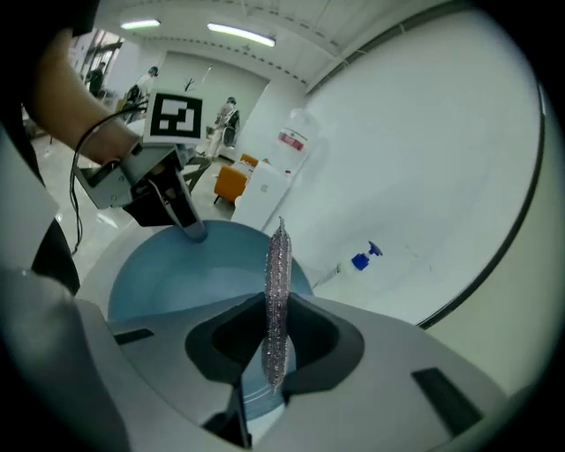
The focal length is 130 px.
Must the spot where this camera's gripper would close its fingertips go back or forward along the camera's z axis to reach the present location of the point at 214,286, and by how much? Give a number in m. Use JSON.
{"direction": "forward", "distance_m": 0.069}

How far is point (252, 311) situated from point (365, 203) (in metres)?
0.441

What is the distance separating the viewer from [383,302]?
227 mm

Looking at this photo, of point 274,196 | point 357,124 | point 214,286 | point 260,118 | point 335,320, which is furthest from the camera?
point 260,118

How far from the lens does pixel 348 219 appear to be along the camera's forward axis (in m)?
0.425

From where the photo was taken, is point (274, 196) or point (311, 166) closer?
point (311, 166)

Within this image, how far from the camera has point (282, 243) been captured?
10.4 cm

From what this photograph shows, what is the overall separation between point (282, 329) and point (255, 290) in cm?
10.5

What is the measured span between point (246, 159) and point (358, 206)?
288.6cm

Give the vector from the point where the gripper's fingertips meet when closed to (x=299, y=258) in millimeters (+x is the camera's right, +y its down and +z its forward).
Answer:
(99, 88, 477)

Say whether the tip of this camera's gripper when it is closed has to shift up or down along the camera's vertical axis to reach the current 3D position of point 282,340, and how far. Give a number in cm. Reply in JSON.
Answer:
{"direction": "down", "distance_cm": 3.7}

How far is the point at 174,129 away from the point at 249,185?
0.911 m

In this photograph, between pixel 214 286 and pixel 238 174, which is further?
pixel 238 174

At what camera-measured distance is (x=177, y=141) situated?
0.100 metres

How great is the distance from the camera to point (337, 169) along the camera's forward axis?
583 millimetres

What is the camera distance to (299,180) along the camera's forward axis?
0.954m

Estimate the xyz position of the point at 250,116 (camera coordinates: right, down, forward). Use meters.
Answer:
(-0.715, -2.731, 2.751)

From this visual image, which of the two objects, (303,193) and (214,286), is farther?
(303,193)

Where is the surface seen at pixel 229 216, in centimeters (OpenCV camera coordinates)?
(-63.9, -12.6, 165.2)

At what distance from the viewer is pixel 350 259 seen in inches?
10.09

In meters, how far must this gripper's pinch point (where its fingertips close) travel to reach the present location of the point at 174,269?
0.146

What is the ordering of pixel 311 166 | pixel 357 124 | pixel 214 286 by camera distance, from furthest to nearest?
pixel 311 166
pixel 357 124
pixel 214 286

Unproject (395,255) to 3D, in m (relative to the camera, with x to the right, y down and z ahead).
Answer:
(0.267, 0.067, 0.248)

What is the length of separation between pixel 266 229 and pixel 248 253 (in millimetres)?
974

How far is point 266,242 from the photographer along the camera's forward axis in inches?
8.51

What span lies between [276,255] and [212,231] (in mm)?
130

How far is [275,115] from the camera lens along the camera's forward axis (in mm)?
2740
